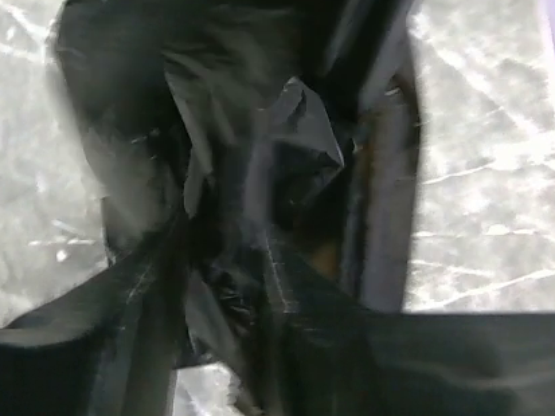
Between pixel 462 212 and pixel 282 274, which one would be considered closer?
pixel 282 274

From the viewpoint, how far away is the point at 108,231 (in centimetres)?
35.3

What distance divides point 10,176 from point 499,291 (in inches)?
15.62

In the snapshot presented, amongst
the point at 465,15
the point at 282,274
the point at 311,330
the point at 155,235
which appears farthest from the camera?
the point at 465,15

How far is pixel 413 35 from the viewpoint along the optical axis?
18.57 inches

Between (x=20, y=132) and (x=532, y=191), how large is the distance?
436 millimetres

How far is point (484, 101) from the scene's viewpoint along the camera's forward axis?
1.614 feet

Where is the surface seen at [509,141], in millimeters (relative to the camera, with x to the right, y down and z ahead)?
(212, -62, 496)

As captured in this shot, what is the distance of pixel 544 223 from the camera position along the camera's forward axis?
1.634ft

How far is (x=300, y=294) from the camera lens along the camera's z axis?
0.091 meters

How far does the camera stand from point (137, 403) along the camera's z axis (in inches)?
3.67

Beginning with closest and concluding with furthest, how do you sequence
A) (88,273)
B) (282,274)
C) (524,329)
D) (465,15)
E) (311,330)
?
(524,329) → (311,330) → (282,274) → (88,273) → (465,15)

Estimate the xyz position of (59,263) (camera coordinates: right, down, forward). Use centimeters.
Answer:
(-14.3, 3.7, 34.0)

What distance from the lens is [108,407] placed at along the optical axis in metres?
0.073

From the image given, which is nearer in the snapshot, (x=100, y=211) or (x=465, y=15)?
(x=100, y=211)

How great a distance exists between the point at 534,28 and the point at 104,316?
565 millimetres

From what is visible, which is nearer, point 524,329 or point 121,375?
point 524,329

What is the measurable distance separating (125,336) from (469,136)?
0.450 m

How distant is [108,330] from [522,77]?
1.736 ft

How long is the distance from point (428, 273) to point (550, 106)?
221 mm

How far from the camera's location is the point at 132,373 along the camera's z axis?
0.089m

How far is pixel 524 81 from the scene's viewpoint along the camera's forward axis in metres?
0.514

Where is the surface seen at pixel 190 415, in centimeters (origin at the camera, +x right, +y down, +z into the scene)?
(-5.9, 13.8, 36.0)
